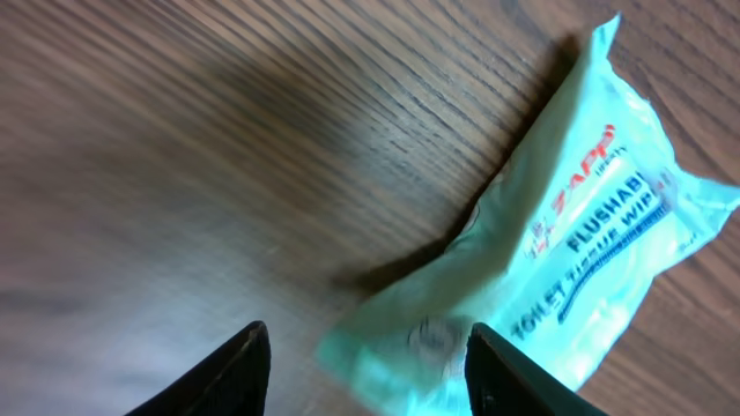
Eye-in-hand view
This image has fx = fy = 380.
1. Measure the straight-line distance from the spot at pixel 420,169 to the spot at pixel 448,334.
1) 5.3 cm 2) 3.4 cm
1) 5.3 cm
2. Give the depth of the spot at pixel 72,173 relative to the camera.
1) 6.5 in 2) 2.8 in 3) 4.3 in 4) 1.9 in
3) 4.3 in
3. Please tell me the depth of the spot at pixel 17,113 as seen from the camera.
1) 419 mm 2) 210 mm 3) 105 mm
3) 105 mm
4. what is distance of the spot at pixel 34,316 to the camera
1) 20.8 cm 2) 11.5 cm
2) 11.5 cm
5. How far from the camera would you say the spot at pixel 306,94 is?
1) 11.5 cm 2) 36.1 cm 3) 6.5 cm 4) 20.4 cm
1) 11.5 cm
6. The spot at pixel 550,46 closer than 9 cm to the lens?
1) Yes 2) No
2) No
